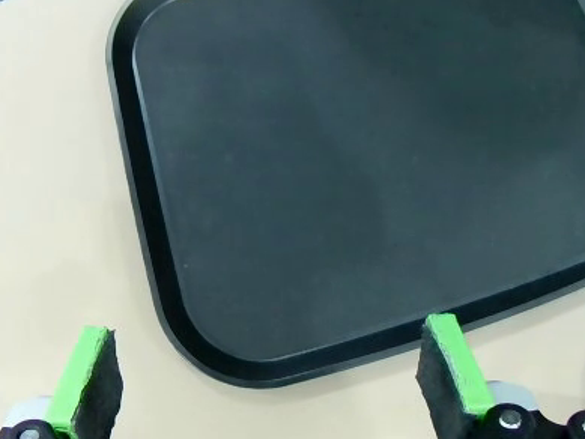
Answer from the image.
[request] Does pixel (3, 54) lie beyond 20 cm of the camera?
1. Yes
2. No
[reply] 1.
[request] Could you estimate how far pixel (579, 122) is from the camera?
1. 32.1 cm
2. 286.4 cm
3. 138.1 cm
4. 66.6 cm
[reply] 1.
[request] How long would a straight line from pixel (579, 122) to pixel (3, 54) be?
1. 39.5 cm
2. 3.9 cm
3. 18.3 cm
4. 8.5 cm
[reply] 1.
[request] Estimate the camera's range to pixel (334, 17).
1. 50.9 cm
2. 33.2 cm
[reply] 2.
